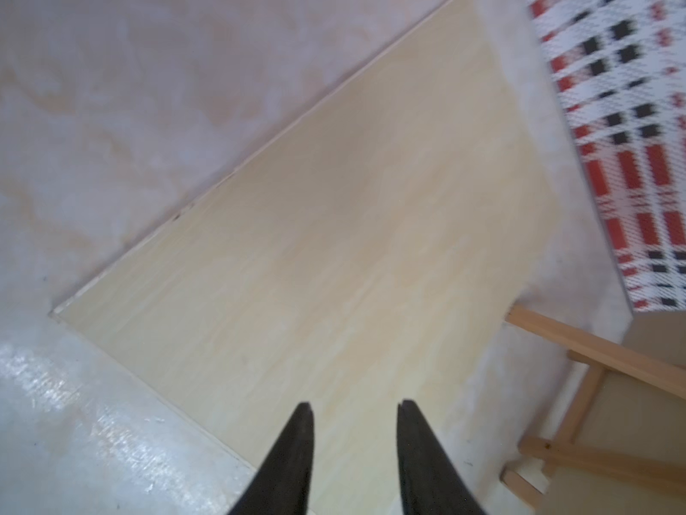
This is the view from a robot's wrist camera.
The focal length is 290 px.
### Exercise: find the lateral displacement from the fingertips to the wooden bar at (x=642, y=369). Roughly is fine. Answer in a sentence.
Taken left-right from the claw, the wooden bar at (x=642, y=369) is located 27 centimeters right.

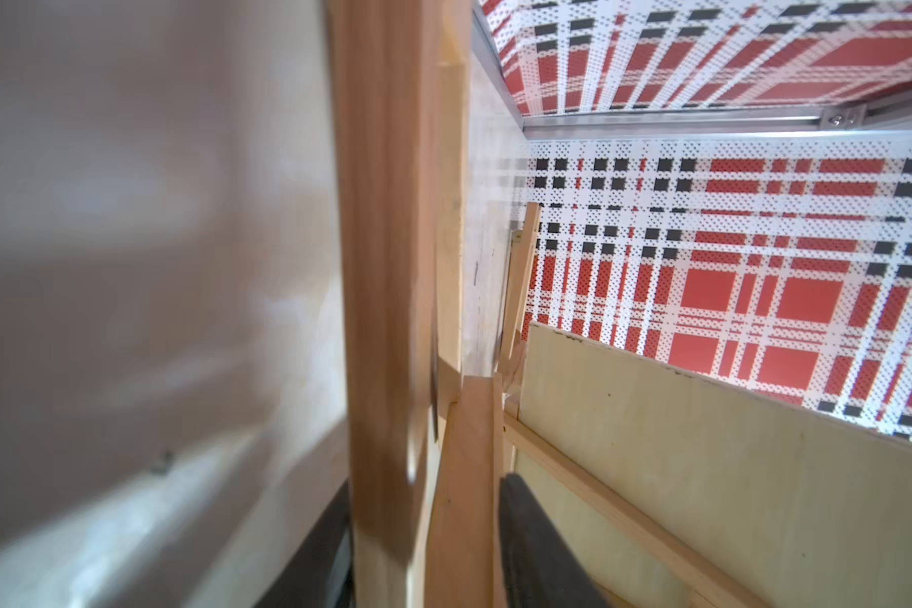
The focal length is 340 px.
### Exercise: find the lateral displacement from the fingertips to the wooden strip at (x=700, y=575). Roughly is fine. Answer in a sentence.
Taken left-right from the claw, the wooden strip at (x=700, y=575) is located 20 centimeters right.

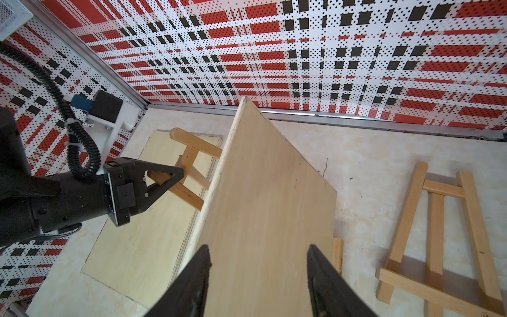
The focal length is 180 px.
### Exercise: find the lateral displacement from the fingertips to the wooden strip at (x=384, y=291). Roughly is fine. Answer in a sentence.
Taken left-right from the claw, the wooden strip at (x=384, y=291) is located 24 centimeters right.

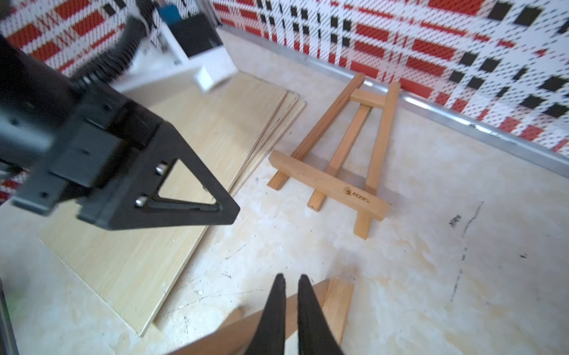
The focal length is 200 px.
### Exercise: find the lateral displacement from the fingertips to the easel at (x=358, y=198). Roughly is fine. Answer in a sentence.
Taken left-right from the claw, the easel at (x=358, y=198) is located 10 centimeters right.

